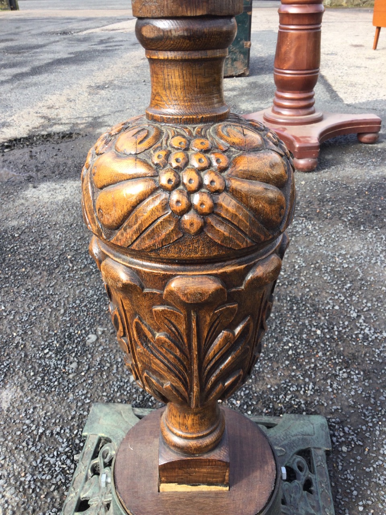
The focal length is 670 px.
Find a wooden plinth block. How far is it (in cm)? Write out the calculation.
Location: (194, 468)
Opposite edges: (158, 470), (228, 466)
Size in the image = sqrt((228 - 158)^2 + (470 - 466)^2) = 70 px
Real size ≈ 8.4 cm
Distance = focal length * real size / size in the image = 670 * 8.4 / 70 = 80.4 cm
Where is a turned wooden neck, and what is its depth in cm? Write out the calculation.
Location: (187, 66)
Opposite edges: (185, 18), (187, 123)
Size in the image = sqrt((187 - 185)^2 + (123 - 18)^2) = 105 px
Real size ≈ 9.6 cm
Distance = focal length * real size / size in the image = 670 * 9.6 / 105 = 61.3 cm
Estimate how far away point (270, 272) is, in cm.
63.1
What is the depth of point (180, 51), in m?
0.595
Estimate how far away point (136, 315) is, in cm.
65.8
